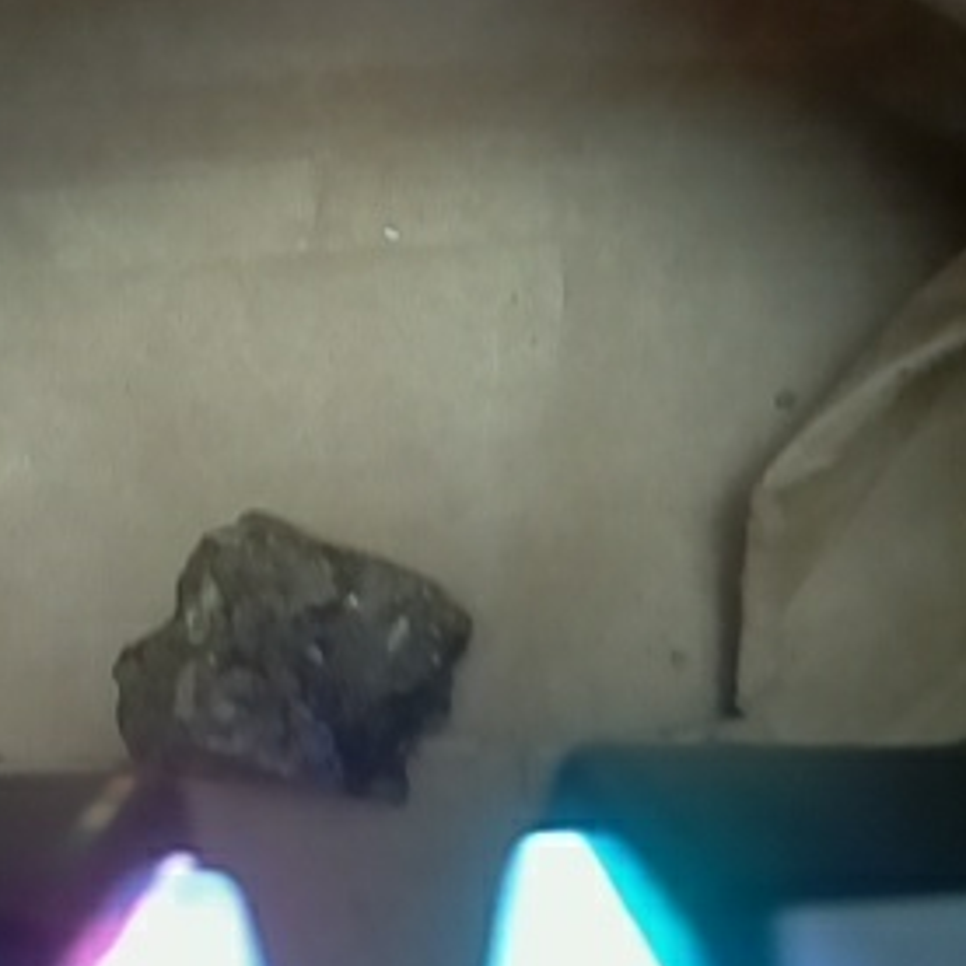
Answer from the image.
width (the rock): 37 mm
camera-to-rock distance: 140 mm
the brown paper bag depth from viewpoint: 142 mm
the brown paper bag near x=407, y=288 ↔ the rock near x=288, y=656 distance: 47 mm
